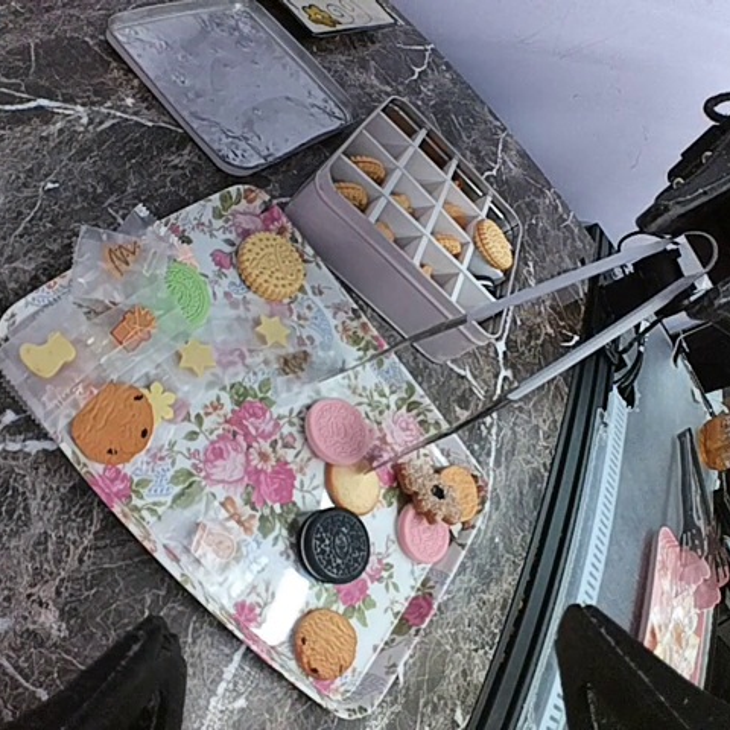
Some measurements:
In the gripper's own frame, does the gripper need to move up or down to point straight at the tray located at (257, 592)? Move the gripper down.
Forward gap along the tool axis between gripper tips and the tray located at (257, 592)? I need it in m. 0.127 m from the fingertips.
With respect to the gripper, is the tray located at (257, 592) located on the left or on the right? Left, that's it.
